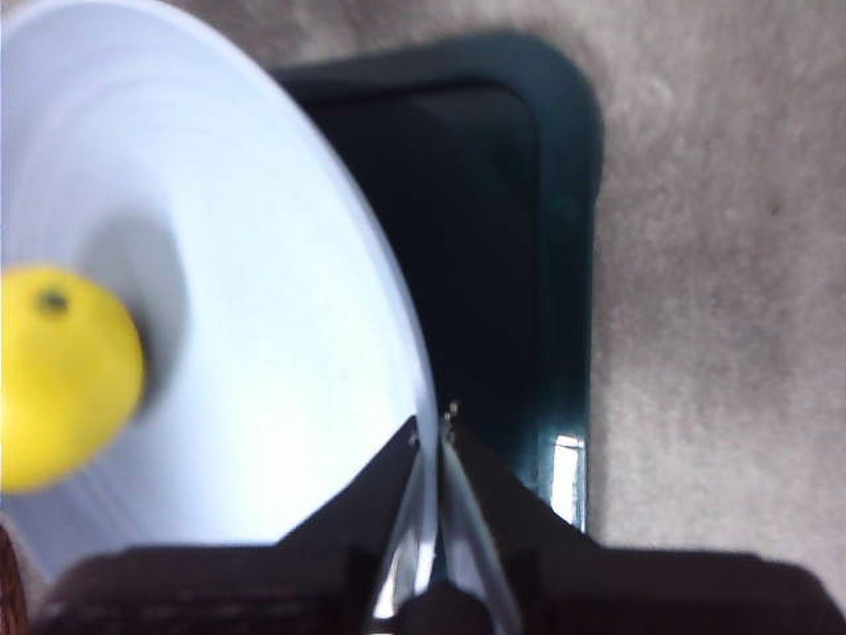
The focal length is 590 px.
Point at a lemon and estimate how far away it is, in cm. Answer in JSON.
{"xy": [72, 344], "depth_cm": 16.1}
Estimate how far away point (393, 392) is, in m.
0.147
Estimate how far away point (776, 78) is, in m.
0.124
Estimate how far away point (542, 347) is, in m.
0.147
